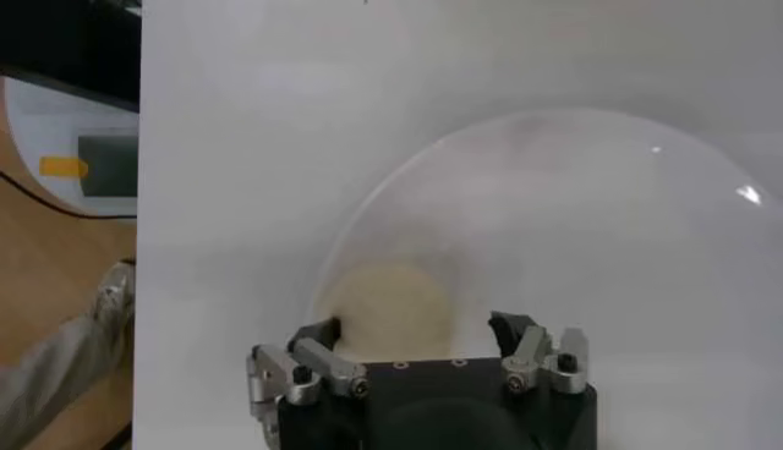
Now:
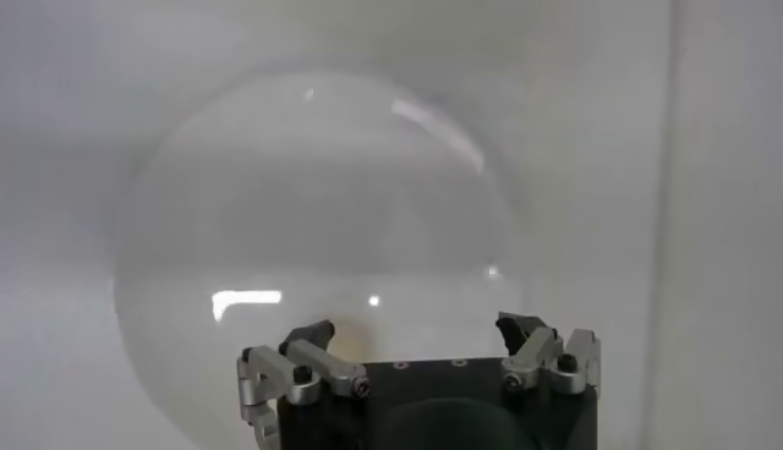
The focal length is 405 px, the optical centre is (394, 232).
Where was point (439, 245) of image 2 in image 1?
[694, 325]
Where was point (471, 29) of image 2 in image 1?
[711, 30]
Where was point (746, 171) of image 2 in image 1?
out of view
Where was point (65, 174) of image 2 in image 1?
[244, 263]
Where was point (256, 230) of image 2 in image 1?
[453, 318]
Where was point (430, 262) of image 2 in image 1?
[682, 349]
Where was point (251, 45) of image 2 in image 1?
[432, 94]
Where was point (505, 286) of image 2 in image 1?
out of view
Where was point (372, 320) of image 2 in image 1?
[607, 430]
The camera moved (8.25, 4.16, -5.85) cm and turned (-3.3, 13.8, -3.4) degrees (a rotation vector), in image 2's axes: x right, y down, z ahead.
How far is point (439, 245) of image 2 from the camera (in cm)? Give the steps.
Match in image 1: (694, 325)
Lens distortion: small
With the camera's turn undone = (694, 325) rotated by (3.3, -13.8, 3.4) degrees = (557, 303)
Disparity in x = 557 − 439 = 118 px
Pixels from centre = 557 − 394 = 163 px
Depth = (focal length × move right − pixels from centre × move ahead) / disparity = (405 × 8.25 − 163 × (-5.85)) / 118 = (3341.25 − (-953.55)) / 118 = 4294.8 / 118 = 36.4 cm
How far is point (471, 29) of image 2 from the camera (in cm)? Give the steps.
Match in image 1: (711, 30)
Lens distortion: small
With the camera's turn undone = (711, 30) rotated by (3.3, -13.8, 3.4) degrees = (592, 46)
Disparity in x = 592 − 471 = 121 px
Pixels from centre = 592 − 394 = 198 px
Depth = (focal length × move right − pixels from centre × move ahead) / disparity = (405 × 8.25 − 198 × (-5.85)) / 121 = (3341.25 − (-1158.3)) / 121 = 4499.55 / 121 = 37.2 cm
